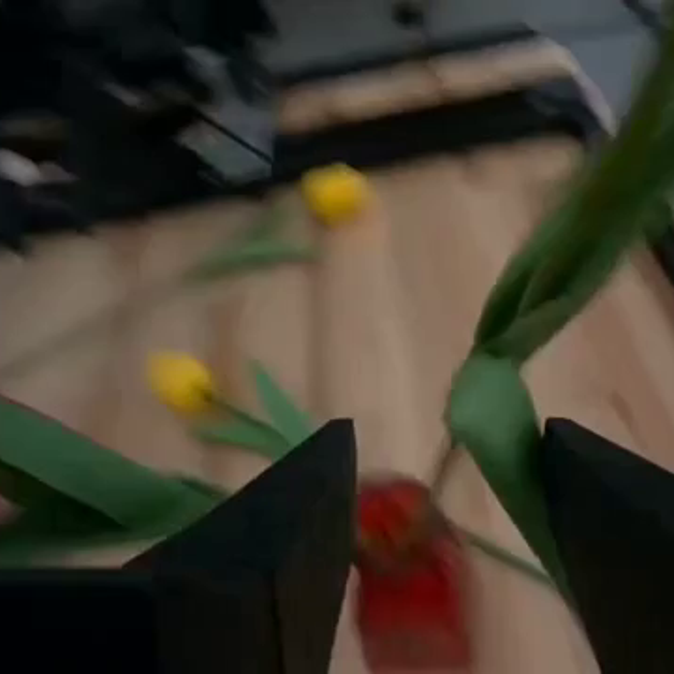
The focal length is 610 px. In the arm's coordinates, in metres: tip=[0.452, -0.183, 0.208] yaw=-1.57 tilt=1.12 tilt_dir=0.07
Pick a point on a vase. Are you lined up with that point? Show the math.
Vase: at (401, 564)
Going straight down, the gripper lands: below the image
Gap right in the image: about -0.028 m
Gap up in the image: about 0.035 m
Image right, in the arm's axes = (cos(yaw), sin(yaw)) = (cos(-1.57), sin(-1.57)) = (0.001, -1.000)
Image up, in the arm's axes = (-sin(yaw), cos(yaw)) = (1.000, 0.001)
Move = gap right * image right + gap up * image up = -0.028 * (0.001, -1.000) + 0.035 * (1.000, 0.001) = (0.035, 0.028) m
Goal = tip + move = (0.452, -0.183) + (0.035, 0.028) = (0.487, -0.155) m
Length of the move = sqrt(0.035^2 + 0.028^2) = 0.045 m
Lined up (within 0.02 m)? 0.045 >= 0.02, so no
